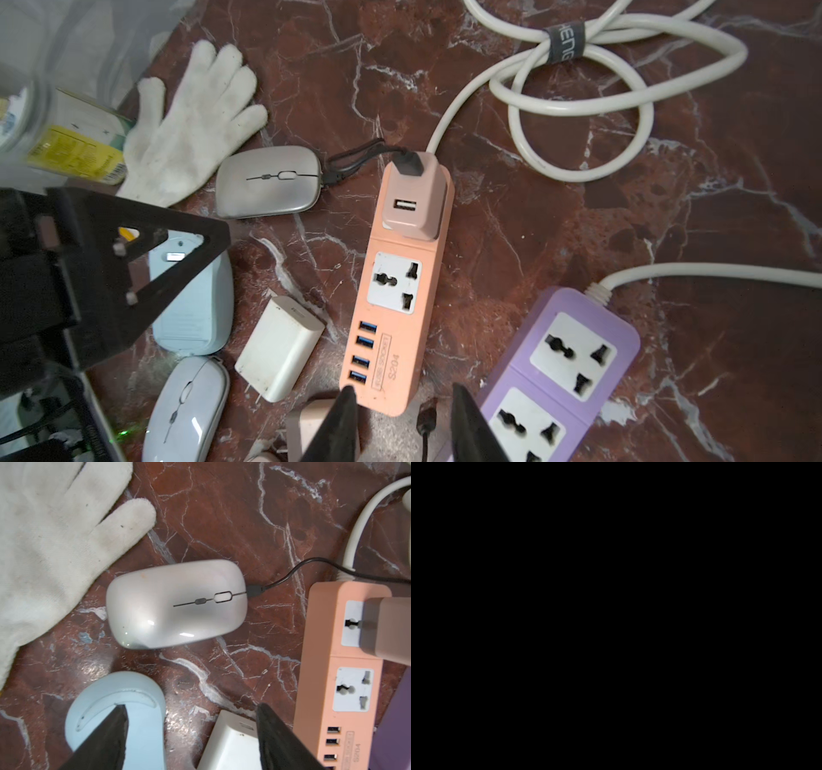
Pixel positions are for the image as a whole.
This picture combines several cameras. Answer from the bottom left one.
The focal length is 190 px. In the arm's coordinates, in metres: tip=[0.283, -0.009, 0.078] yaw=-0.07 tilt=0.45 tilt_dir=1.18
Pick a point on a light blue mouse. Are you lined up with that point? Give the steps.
Light blue mouse: pixel (140, 730)
Going straight down, the gripper lands at: (179, 666)
Error right in the picture ≈ -0.030 m
Error up in the picture ≈ -0.026 m
Picture right, in the arm's axes = (cos(yaw), sin(yaw)) = (cos(-0.07), sin(-0.07)) = (0.998, -0.070)
Picture up, in the arm's axes = (-sin(yaw), cos(yaw)) = (0.070, 0.998)
Move = error right × picture right + error up × picture up = -0.030 × (0.998, -0.070) + (-0.026) × (0.070, 0.998) = (-0.032, -0.024) m
New position = tip + move = (0.283, -0.009) + (-0.032, -0.024) = (0.251, -0.033) m
Distance to move = √((-0.032)² + (-0.024)²) = 0.040 m
Lined up (within 0.02 m)? 0.040 ≥ 0.02, so no
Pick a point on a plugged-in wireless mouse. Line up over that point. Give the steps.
Plugged-in wireless mouse: pixel (175, 604)
Going straight down, the gripper lands at: (179, 666)
Error right in the picture ≈ -0.006 m
Error up in the picture ≈ 0.051 m
Picture right, in the arm's axes = (cos(yaw), sin(yaw)) = (cos(-0.07), sin(-0.07)) = (0.998, -0.070)
Picture up, in the arm's axes = (-sin(yaw), cos(yaw)) = (0.070, 0.998)
Move = error right × picture right + error up × picture up = -0.006 × (0.998, -0.070) + 0.051 × (0.070, 0.998) = (-0.002, 0.051) m
New position = tip + move = (0.283, -0.009) + (-0.002, 0.051) = (0.281, 0.042) m
Distance to move = √((-0.002)² + 0.051²) = 0.051 m
Lined up to begin with (within 0.02 m)? 0.051 ≥ 0.02, so no
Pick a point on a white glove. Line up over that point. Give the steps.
White glove: pixel (11, 556)
Going straight down, the gripper lands at: (179, 666)
Error right in the picture ≈ -0.120 m
Error up in the picture ≈ 0.083 m
Picture right, in the arm's axes = (cos(yaw), sin(yaw)) = (cos(-0.07), sin(-0.07)) = (0.998, -0.070)
Picture up, in the arm's axes = (-sin(yaw), cos(yaw)) = (0.070, 0.998)
Move = error right × picture right + error up × picture up = -0.120 × (0.998, -0.070) + 0.083 × (0.070, 0.998) = (-0.114, 0.091) m
New position = tip + move = (0.283, -0.009) + (-0.114, 0.091) = (0.169, 0.082) m
Distance to move = √((-0.114)² + 0.091²) = 0.146 m
Lined up to begin with (within 0.02 m)? 0.146 ≥ 0.02, so no
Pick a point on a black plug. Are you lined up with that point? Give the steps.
Black plug: pixel (254, 591)
Going straight down, the gripper lands at: (179, 666)
Error right in the picture ≈ 0.063 m
Error up in the picture ≈ 0.061 m
Picture right, in the arm's axes = (cos(yaw), sin(yaw)) = (cos(-0.07), sin(-0.07)) = (0.998, -0.070)
Picture up, in the arm's axes = (-sin(yaw), cos(yaw)) = (0.070, 0.998)
Move = error right × picture right + error up × picture up = 0.063 × (0.998, -0.070) + 0.061 × (0.070, 0.998) = (0.067, 0.056) m
New position = tip + move = (0.283, -0.009) + (0.067, 0.056) = (0.350, 0.047) m
Distance to move = √(0.067² + 0.056²) = 0.087 m
Lined up (within 0.02 m)? 0.087 ≥ 0.02, so no
